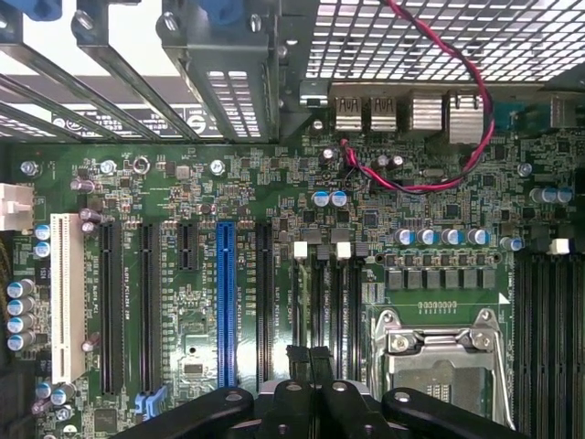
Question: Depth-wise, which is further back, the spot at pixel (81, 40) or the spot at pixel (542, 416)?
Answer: the spot at pixel (542, 416)

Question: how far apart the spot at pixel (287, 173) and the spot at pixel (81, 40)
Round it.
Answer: roughly 0.12 meters

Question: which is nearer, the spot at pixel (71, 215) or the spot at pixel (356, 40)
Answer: the spot at pixel (356, 40)

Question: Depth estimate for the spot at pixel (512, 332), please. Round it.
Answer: roughly 0.21 meters

